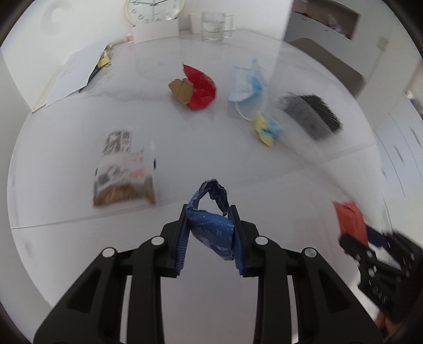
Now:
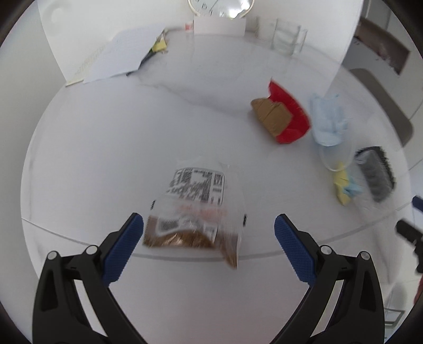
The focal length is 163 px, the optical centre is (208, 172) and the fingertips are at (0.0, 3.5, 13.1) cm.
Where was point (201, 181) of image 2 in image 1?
[114, 138]
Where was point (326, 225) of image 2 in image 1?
[249, 166]
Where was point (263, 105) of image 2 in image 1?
[175, 85]
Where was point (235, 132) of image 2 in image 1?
[157, 112]
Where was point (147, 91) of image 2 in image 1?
[93, 100]
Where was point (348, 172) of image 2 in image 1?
[265, 116]
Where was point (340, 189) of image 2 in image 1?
[259, 132]
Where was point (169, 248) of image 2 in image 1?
[111, 204]
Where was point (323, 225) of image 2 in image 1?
[247, 166]
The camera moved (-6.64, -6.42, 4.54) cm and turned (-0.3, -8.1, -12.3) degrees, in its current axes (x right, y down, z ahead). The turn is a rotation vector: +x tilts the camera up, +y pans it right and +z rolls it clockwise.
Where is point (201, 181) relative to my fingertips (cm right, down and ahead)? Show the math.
Match in image 1: (114, 138)
Lens distortion: too large to triangulate
Depth by eye ≈ 13.0 cm
Right of the camera = (x - centre x) · depth / focal length = (201 - 208) · 13.0 / 163 = -0.6 cm
Down from the camera = (y - centre y) · depth / focal length = (181 - 172) · 13.0 / 163 = 0.7 cm
Offset = (right, down, depth) - fingertips = (-0.6, 0.7, 13.0) - (0.0, 3.5, 13.1) = (-0.6, -2.8, -0.1) cm
Would closing now pinch that exact spot? no
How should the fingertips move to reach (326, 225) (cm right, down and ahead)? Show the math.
Match in image 1: (249, 166)
Lens distortion: too large to triangulate
Depth by eye ≈ 16.5 cm
Right of the camera ≈ 15.5 cm
Down from the camera ≈ 7.0 cm
Offset = (right, down, depth) - fingertips = (15.5, 7.0, 16.5) - (0.0, 3.5, 13.1) = (15.5, 3.5, 3.4) cm
Would closing now pinch that exact spot? no
